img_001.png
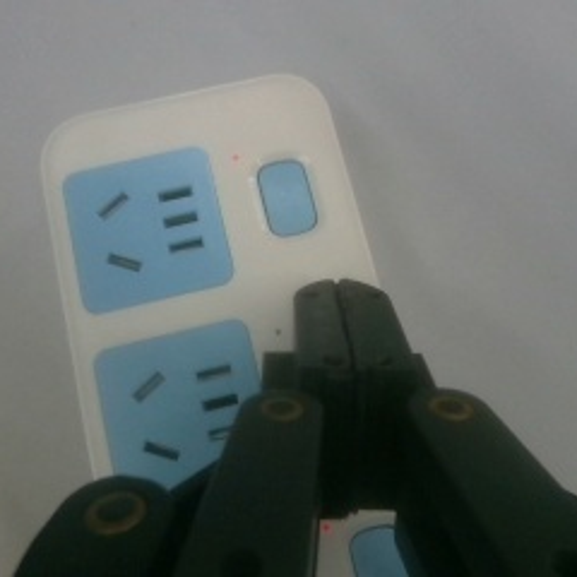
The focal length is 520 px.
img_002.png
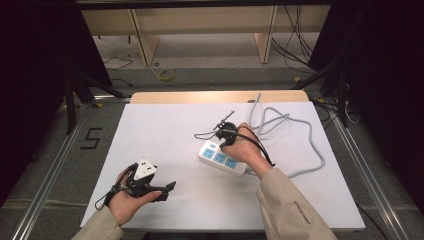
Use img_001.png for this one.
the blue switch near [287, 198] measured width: 1.2 cm
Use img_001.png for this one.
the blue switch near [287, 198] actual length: 1.7 cm
